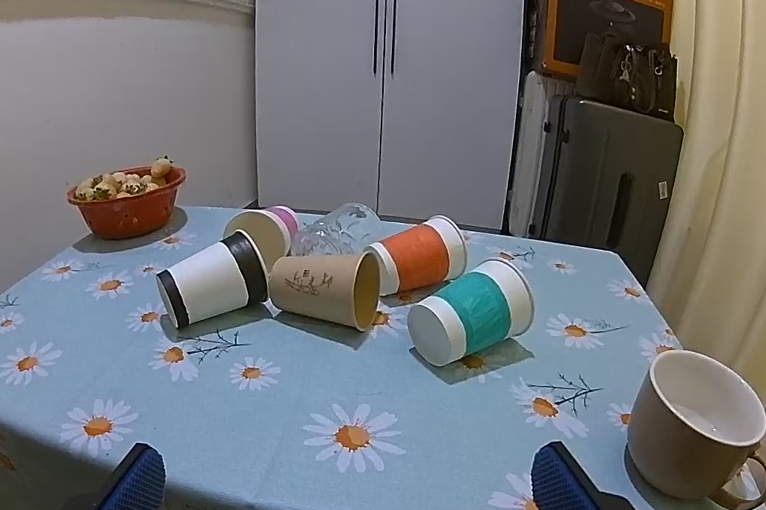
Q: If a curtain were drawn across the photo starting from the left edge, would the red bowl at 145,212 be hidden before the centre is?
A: yes
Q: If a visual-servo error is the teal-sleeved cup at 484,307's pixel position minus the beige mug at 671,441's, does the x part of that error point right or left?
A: left
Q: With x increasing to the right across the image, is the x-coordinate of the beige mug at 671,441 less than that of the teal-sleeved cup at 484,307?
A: no
